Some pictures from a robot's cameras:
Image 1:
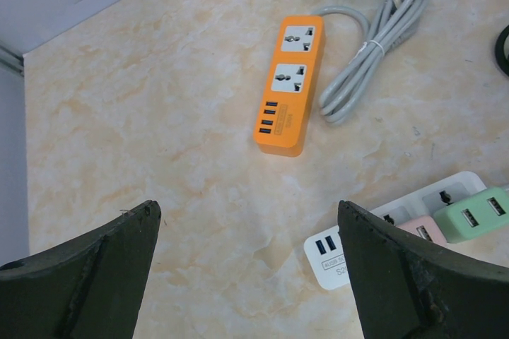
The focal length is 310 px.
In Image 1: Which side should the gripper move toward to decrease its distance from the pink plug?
Right
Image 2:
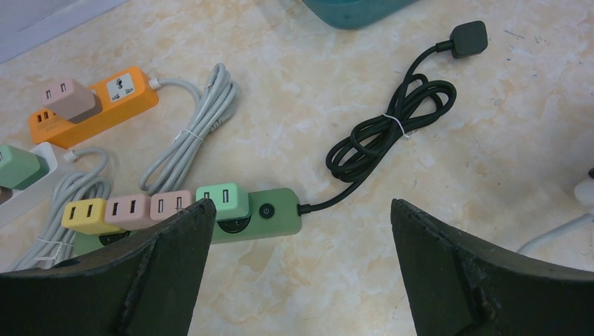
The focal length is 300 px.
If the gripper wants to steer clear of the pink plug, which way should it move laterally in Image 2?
Right
